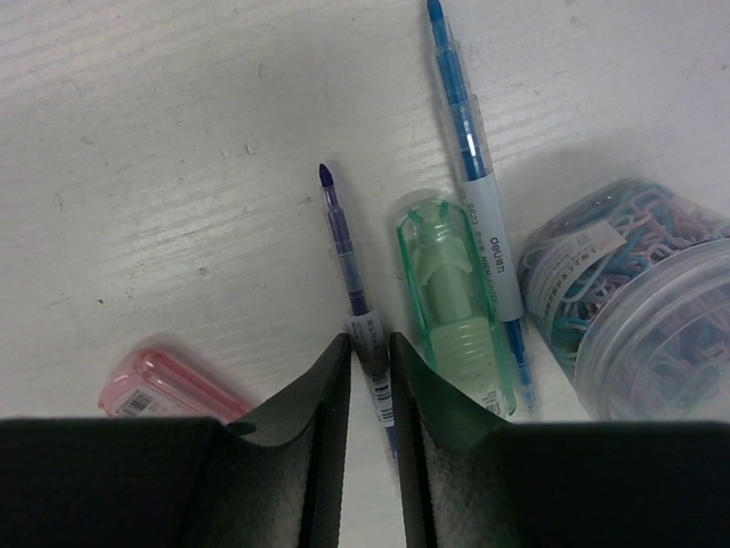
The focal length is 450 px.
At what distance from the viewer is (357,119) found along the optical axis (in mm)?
116

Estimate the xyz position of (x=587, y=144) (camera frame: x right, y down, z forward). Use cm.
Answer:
(5.9, -3.8, 12.3)

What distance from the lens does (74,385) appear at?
0.148 metres

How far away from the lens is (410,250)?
5.05 inches

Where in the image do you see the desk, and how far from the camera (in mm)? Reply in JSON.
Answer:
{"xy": [172, 137], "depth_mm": 114}

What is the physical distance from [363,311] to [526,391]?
69 millimetres

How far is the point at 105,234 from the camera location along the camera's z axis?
0.125m

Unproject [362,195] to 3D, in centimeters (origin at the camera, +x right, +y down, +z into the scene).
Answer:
(-0.3, -2.4, 12.5)

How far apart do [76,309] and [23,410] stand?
0.159 feet

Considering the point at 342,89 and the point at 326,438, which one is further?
the point at 342,89

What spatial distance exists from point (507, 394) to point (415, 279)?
0.184 feet

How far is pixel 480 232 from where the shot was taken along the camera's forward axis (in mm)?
127

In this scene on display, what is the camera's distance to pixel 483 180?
0.401 feet

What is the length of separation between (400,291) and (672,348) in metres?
0.072

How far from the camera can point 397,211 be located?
12.8 cm

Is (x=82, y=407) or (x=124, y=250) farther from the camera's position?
(x=82, y=407)

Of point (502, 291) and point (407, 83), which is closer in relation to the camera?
point (407, 83)

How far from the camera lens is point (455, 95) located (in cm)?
11.3
